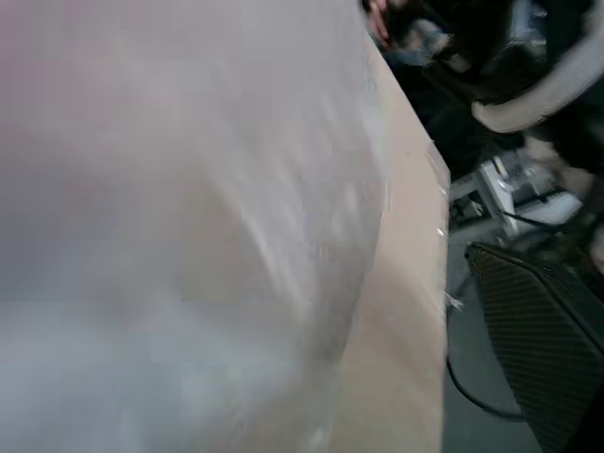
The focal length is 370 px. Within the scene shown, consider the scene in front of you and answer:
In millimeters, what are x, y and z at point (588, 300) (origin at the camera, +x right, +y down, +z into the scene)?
(49, 12, 63)

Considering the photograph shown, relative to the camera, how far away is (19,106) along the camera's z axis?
0.131m

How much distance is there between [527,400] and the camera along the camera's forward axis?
0.072 m

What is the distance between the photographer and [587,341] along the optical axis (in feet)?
0.205

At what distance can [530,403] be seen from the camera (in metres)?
0.070

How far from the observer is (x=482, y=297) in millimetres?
84

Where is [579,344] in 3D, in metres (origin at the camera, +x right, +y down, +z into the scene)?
(0.046, 0.020, 0.062)

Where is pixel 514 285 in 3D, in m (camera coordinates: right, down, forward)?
(0.044, 0.012, 0.078)

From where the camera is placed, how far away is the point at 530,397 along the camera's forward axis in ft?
0.233

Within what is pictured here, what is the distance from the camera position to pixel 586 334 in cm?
6.2

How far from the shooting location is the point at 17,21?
5.36 inches

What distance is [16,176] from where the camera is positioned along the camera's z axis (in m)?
0.130
